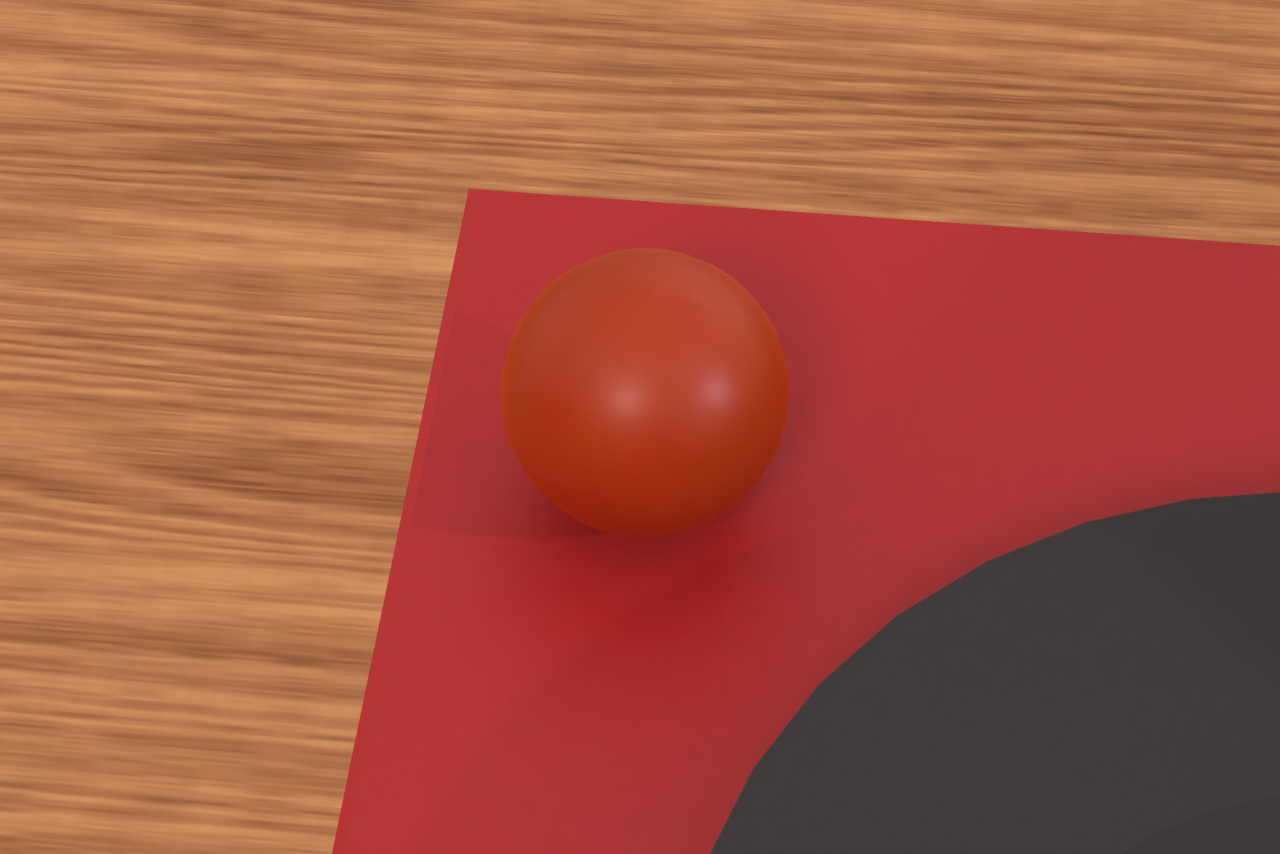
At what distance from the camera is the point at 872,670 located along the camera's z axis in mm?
316

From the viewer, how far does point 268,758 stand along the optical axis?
1201 mm

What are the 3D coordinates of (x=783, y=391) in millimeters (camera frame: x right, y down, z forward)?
(19, -5, 338)

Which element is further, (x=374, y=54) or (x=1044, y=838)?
(x=374, y=54)

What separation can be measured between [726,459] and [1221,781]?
0.250ft

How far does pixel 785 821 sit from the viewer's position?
303 millimetres

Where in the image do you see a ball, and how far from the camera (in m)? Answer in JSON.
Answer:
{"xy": [645, 392], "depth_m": 0.325}

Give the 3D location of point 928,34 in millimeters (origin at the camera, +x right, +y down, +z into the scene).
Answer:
(178, -242, 1536)

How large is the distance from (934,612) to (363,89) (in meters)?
1.223

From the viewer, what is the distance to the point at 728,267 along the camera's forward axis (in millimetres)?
387

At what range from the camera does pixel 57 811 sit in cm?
118.2

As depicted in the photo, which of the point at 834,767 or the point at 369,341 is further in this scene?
the point at 369,341

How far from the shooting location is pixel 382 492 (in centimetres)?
130.6

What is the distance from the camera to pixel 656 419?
1.066ft

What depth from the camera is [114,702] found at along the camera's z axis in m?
1.222

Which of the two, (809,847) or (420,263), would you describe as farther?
(420,263)

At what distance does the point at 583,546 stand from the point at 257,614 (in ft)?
3.035
